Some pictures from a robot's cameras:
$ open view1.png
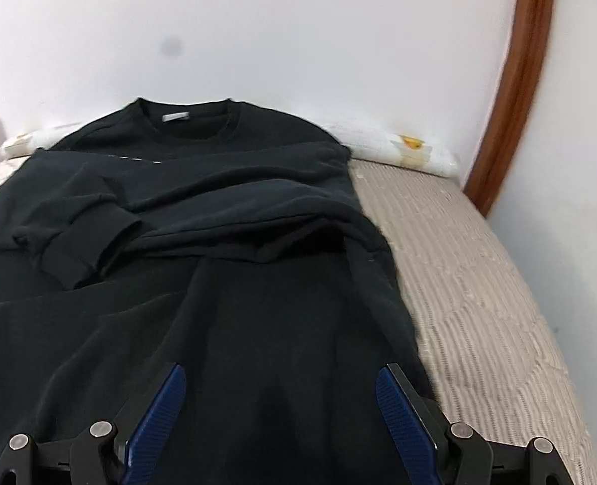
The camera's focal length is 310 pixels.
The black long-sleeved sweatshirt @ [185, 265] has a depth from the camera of 239 millimeters.
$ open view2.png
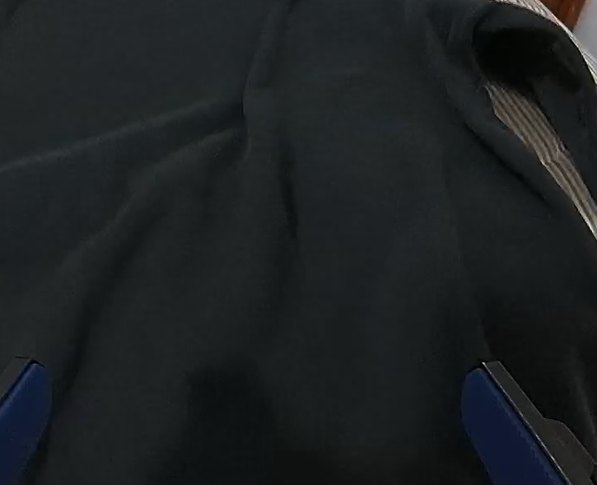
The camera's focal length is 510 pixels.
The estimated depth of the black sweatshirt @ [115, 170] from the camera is 241 millimeters.
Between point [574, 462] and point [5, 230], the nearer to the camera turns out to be point [574, 462].
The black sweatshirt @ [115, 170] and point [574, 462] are 228 millimeters apart.
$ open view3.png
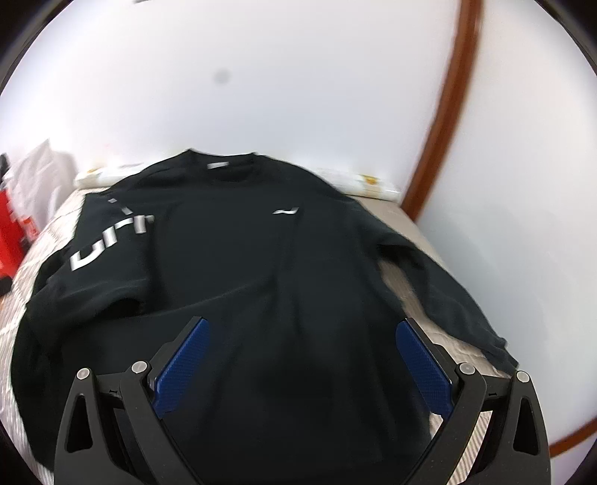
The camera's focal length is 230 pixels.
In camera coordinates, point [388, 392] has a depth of 202 millimeters.
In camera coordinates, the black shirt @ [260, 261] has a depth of 332 millimeters.
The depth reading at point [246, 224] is 397 millimeters.
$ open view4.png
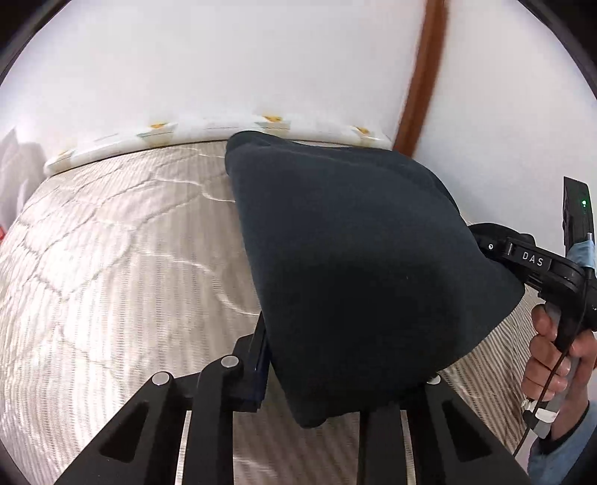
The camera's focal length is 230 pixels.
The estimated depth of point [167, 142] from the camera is 347 millimeters.
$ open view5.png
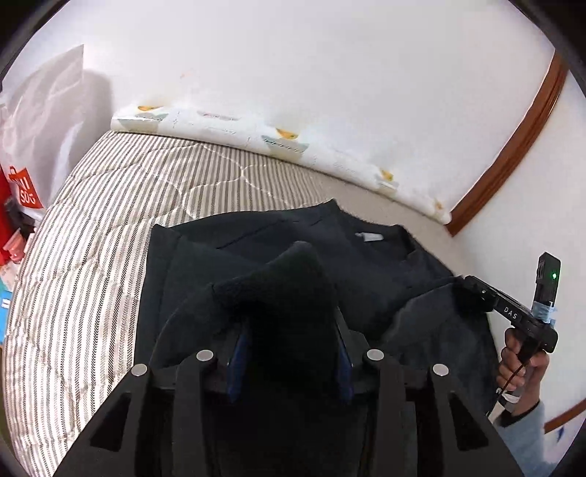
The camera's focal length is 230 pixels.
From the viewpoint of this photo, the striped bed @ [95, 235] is 165 millimeters away.
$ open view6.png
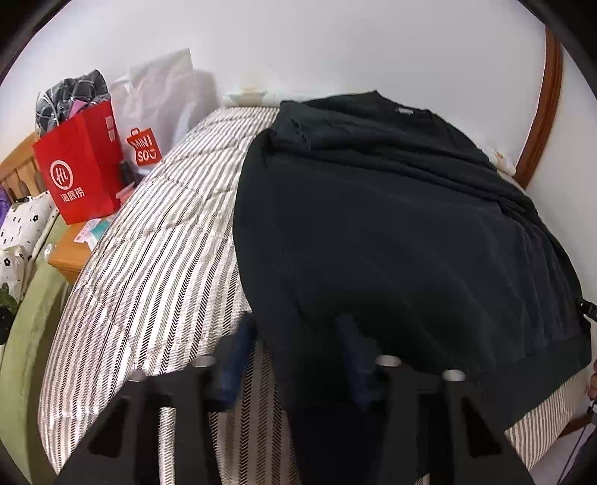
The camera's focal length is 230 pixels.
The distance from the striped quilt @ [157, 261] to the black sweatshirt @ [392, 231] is 180 millimeters.
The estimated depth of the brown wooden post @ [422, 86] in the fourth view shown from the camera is 400 millimeters.
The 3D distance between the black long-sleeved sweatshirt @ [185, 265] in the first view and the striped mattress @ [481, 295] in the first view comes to 296 millimeters.
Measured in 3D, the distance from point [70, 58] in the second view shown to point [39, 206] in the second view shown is 145 millimeters.
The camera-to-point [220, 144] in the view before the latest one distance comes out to 319 millimeters.
